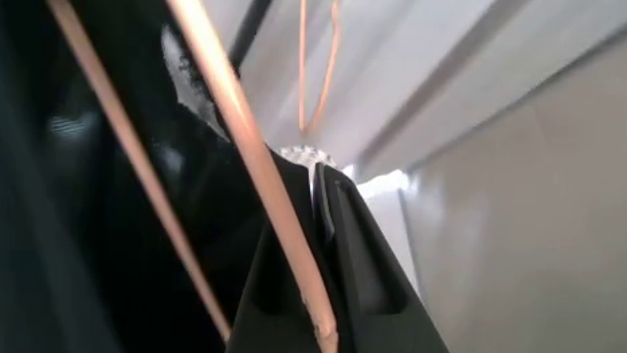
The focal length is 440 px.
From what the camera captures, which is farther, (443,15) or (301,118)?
(301,118)

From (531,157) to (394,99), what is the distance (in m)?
0.427

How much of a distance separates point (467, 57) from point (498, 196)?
468 millimetres

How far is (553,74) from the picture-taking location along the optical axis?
1.164m

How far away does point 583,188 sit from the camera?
1.126m

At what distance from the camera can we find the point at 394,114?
121.0 cm

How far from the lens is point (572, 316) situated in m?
1.095

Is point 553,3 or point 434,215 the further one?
point 434,215

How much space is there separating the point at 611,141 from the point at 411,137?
0.487 m

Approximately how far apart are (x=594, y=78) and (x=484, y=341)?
75.8cm

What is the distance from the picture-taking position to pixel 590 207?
3.626 feet

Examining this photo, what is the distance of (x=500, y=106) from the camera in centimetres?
125.3

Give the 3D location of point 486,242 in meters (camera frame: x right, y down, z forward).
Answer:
(0.508, 0.196, 1.315)

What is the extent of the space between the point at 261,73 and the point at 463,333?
0.965 metres

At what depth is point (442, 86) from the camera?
1.127 metres

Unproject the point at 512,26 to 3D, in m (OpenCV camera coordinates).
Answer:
(0.418, -0.318, 0.960)

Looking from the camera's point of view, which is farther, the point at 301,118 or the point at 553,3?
the point at 301,118

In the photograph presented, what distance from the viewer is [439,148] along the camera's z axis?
1.455m

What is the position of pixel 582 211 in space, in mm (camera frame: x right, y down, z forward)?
(660, 88, 1118)

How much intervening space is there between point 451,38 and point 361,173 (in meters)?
0.627

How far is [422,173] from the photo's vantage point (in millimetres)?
1545
